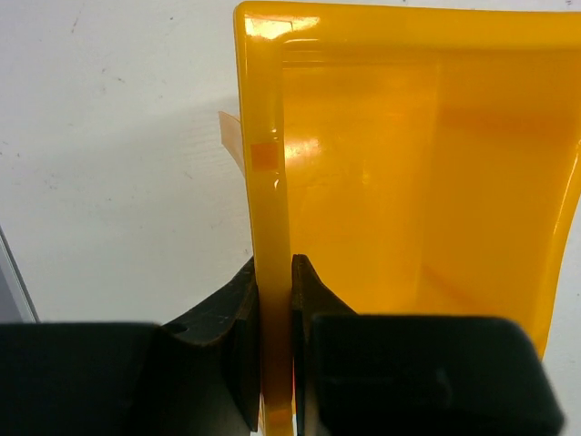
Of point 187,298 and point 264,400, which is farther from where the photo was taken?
point 187,298

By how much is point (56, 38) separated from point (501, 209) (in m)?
0.29

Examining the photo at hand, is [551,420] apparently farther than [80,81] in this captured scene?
No

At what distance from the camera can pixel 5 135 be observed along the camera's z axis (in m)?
0.25

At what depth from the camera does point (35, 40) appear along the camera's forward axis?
23.6cm

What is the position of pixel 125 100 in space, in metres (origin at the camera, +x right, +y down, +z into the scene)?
(-0.113, -0.080, 0.244)

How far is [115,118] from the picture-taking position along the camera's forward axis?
0.808ft

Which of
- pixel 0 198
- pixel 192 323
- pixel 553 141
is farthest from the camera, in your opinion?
pixel 0 198

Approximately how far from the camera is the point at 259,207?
100 millimetres

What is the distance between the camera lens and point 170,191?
25.6 centimetres

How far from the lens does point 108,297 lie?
0.27m

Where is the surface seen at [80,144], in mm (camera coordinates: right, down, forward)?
(-147, -52, 250)

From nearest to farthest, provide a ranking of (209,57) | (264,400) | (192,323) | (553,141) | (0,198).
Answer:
(192,323) < (264,400) < (553,141) < (209,57) < (0,198)

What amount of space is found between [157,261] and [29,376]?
24.9 centimetres

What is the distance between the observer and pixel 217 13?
23.1 centimetres

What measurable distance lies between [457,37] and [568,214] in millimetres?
103

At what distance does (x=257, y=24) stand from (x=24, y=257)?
0.28m

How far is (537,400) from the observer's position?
0.03 meters

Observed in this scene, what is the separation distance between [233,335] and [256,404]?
0.05 metres

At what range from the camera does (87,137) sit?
249mm

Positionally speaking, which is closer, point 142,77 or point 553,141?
point 553,141

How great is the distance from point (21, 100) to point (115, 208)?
0.311ft

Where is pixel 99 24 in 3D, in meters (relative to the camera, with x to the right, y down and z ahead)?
(-0.125, -0.128, 0.234)
